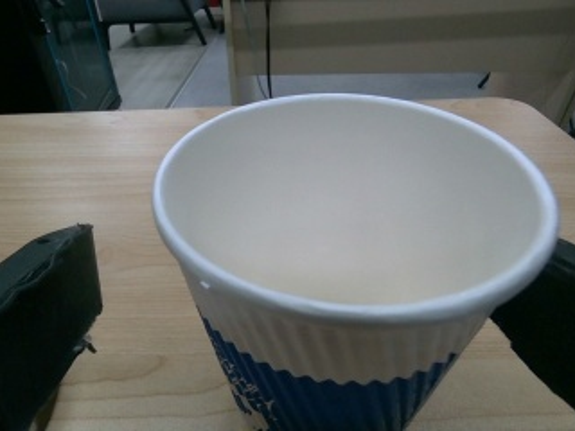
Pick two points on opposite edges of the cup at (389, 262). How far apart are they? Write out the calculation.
Physical size ≈ 5.1 cm
Edges: (178, 262), (545, 262)
Size in pixels = 545 − 178 = 367 px
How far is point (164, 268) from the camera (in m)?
0.190
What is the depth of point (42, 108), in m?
1.306
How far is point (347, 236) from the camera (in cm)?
12.7
